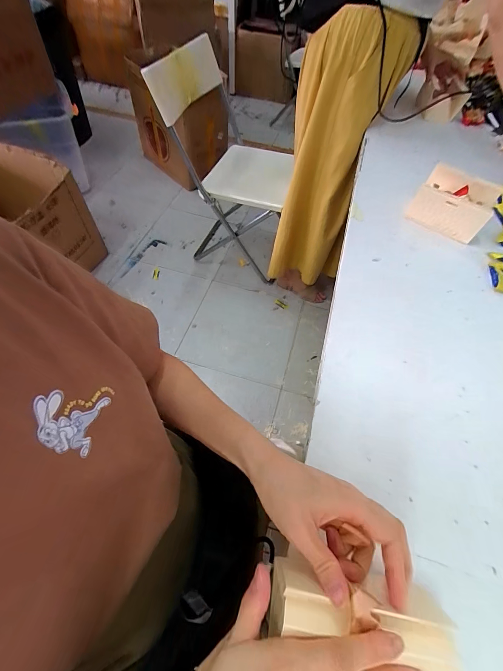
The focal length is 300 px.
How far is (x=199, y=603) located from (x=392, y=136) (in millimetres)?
969

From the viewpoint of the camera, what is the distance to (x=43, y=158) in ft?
3.787

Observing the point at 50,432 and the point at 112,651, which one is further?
the point at 112,651

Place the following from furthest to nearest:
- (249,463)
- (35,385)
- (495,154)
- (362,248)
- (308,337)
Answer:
(308,337)
(495,154)
(362,248)
(249,463)
(35,385)

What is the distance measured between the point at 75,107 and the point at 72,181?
28.07 inches

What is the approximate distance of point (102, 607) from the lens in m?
0.259

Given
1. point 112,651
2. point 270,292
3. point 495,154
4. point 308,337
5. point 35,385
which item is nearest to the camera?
point 35,385

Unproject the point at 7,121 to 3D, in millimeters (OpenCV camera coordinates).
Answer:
(-907, -794, 1104)

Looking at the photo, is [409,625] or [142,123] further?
[142,123]

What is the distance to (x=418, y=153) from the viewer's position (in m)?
0.769

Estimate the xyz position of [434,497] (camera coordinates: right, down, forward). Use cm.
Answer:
(19.9, 17.6, 32.3)

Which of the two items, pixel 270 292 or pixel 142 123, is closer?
pixel 270 292

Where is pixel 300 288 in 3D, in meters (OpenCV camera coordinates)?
(0.217, -0.212, 1.328)

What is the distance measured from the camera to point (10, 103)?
1.158 m

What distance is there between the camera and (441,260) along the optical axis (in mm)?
518

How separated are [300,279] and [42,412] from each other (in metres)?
1.175

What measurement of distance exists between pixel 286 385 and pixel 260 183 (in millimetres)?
880

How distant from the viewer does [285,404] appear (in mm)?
1090

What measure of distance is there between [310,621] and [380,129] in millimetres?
928

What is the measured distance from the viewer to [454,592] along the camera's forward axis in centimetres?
28.0

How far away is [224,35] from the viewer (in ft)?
5.969

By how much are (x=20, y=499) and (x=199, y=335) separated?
110.2cm

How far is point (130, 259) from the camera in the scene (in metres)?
1.453
